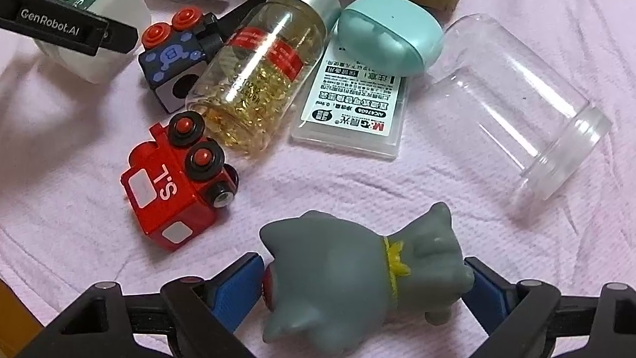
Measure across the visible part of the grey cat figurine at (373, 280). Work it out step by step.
Actual span ~ 6.2 cm
Edges: (269, 287), (473, 274)
Span in pixels = sqrt((473 - 269)**2 + (287 - 274)**2) = 204 px
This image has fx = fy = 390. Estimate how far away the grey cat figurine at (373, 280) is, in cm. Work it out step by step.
Depth = focal length * actual span / span in pixels = 390 * 6.2 / 204 = 11.9 cm
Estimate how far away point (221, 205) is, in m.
0.17
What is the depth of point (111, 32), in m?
0.17
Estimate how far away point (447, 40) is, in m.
0.23
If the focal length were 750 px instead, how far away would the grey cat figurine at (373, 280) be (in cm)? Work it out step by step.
Depth = focal length * actual span / span in pixels = 750 * 6.2 / 204 = 22.8 cm
